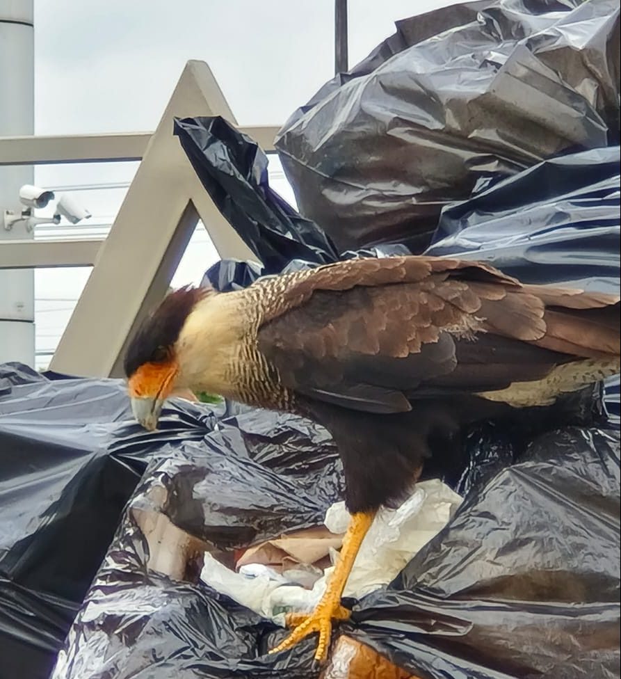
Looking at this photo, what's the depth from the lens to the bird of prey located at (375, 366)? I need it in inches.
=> 52.3 in
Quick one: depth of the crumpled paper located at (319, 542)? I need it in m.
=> 1.529 m
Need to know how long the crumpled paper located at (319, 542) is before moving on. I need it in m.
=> 0.234 m
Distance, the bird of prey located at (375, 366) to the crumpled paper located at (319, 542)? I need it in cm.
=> 26.8 cm
